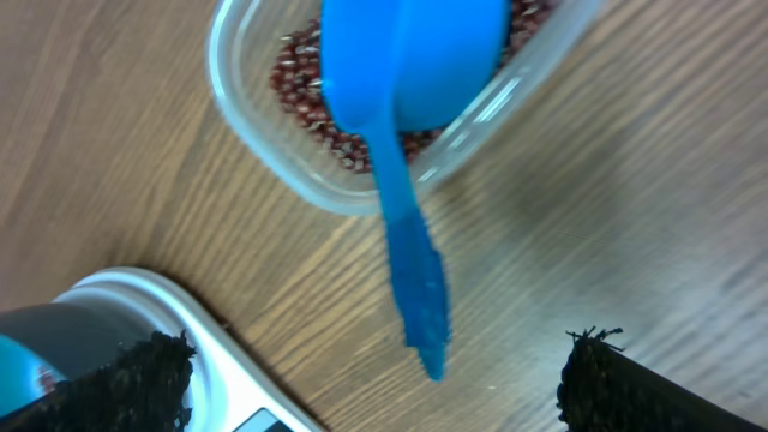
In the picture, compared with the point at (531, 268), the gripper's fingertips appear lower.
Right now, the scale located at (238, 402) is 22.9 cm from the gripper tips.
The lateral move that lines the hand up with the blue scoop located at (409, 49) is 0.9 cm to the right.
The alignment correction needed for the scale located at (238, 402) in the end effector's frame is 10.2 cm to the left and 16.5 cm down.
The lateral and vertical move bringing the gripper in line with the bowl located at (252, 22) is 5.7 cm to the left and 7.7 cm up.
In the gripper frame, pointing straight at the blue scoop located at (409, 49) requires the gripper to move up.
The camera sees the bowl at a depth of 17.0 cm.
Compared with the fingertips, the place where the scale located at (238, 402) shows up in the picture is lower.
